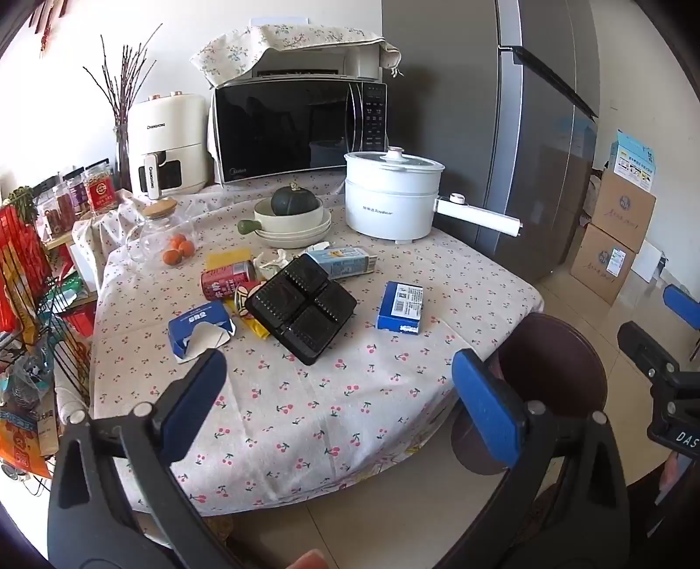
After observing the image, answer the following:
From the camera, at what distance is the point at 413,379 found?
0.936 ft

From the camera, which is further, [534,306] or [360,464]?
[534,306]

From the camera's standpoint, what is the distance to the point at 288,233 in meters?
0.517

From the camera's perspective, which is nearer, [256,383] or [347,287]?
[256,383]

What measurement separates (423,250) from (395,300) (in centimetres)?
23.2

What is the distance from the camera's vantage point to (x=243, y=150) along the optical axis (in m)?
0.559

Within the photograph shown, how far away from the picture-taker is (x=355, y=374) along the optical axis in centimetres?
30.6

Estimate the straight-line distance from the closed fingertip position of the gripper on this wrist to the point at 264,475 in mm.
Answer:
194

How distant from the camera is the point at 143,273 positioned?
474 millimetres

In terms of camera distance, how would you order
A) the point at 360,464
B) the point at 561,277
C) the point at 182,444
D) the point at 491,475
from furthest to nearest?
the point at 561,277
the point at 491,475
the point at 360,464
the point at 182,444

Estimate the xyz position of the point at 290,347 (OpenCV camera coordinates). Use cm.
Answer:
(-5.7, 8.5, 31.0)

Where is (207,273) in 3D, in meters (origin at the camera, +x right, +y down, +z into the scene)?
(-0.210, -0.004, 0.397)

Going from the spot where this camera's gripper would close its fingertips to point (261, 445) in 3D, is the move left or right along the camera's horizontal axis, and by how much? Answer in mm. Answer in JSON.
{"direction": "left", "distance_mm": 75}

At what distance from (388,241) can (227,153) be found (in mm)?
428

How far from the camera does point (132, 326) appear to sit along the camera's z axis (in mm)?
347

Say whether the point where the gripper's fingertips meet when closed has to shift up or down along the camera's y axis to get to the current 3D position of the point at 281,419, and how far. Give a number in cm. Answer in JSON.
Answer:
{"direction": "down", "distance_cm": 11.8}

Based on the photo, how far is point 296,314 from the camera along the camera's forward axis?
31.7 cm

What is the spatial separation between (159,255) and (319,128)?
0.499m

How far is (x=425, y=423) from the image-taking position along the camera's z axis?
31.6cm

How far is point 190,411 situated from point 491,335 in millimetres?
385

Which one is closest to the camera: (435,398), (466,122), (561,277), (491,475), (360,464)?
(360,464)

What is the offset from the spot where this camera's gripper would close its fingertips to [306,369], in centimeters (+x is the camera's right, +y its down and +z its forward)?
(-3.8, 8.0, 18.4)

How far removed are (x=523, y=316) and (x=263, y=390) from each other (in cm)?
41.9

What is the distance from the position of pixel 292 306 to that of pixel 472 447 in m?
0.438

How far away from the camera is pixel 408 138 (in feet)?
2.717

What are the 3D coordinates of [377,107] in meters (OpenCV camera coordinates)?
(0.106, -0.453, 0.616)

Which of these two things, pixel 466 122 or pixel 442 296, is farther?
pixel 466 122
